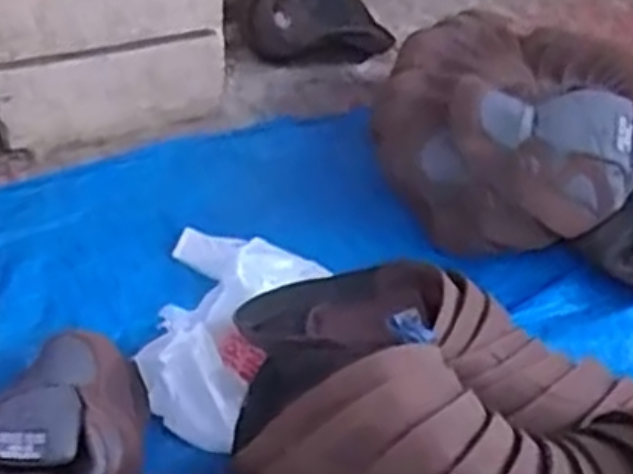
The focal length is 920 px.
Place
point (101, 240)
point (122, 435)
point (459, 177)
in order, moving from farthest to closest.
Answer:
point (101, 240) > point (459, 177) > point (122, 435)

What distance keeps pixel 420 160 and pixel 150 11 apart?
0.404 m

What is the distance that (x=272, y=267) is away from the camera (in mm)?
1077

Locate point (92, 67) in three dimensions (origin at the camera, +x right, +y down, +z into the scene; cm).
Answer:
(-29.0, -21.9, 118.6)

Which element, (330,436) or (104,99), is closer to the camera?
(330,436)

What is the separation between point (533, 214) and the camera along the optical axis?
3.265 ft

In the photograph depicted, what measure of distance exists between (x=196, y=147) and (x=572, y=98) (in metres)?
0.490

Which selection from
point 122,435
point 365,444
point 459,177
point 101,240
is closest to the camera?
point 365,444

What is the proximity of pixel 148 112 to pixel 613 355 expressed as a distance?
0.674 m

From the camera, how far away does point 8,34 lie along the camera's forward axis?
111.6 cm

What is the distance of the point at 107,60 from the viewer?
118.5cm

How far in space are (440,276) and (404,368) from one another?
6.36 inches

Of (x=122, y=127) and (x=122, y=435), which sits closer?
(x=122, y=435)

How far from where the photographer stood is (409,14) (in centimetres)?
153.2

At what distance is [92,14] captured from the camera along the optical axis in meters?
1.129

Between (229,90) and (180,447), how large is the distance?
23.79 inches

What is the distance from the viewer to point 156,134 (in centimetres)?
128.3

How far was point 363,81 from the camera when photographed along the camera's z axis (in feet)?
4.564

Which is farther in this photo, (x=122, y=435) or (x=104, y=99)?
(x=104, y=99)

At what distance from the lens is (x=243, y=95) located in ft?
4.432

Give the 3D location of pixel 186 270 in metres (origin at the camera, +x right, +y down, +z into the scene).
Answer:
(-0.153, 0.039, 1.081)

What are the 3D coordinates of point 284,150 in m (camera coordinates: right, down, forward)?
(-0.041, -0.110, 1.176)

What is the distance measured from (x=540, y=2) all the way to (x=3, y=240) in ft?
3.224
